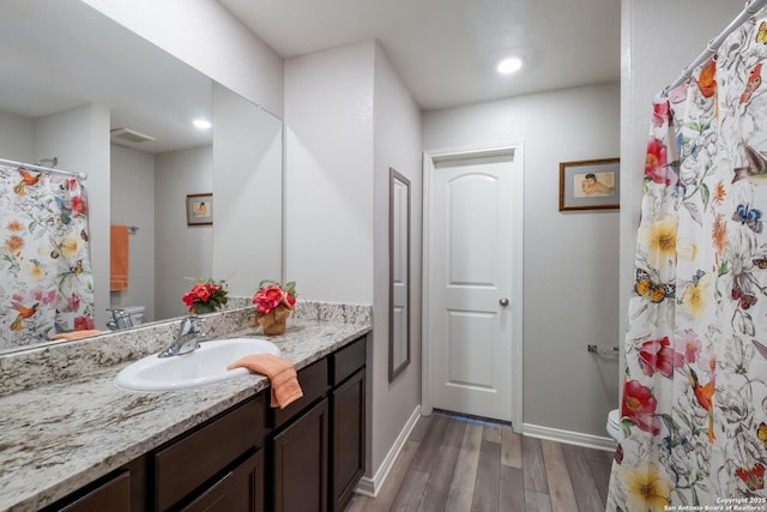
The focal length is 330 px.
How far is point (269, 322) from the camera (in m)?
1.59
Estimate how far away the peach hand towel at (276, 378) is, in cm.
109.4
